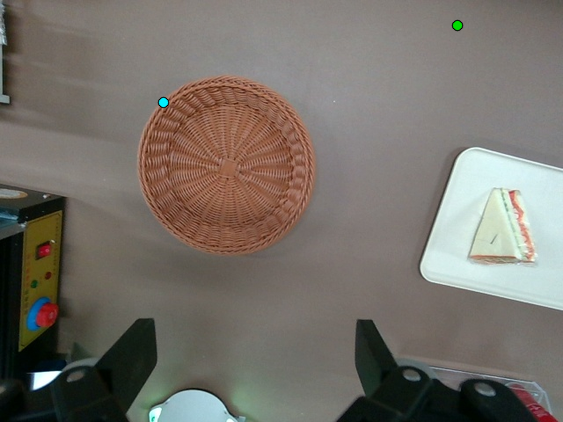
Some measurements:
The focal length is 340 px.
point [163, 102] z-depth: 535 mm
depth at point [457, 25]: 571 mm
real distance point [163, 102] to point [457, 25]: 505 mm
